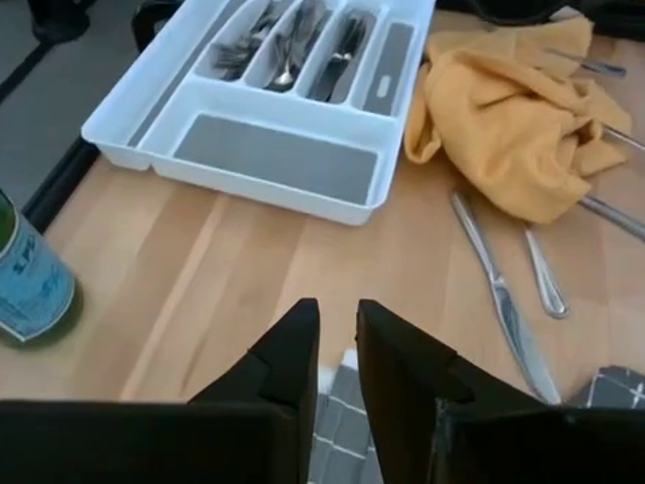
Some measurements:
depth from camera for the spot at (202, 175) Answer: 40.6 centimeters
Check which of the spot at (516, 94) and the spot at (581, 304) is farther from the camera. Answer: the spot at (516, 94)
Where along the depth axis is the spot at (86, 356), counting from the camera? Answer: 33.7 centimeters
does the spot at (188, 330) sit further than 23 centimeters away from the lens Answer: yep
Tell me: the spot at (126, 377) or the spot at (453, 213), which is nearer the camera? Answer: the spot at (126, 377)
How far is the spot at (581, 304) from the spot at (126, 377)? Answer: 39.0 centimeters
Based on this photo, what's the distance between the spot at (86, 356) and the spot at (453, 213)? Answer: 36.0 centimeters
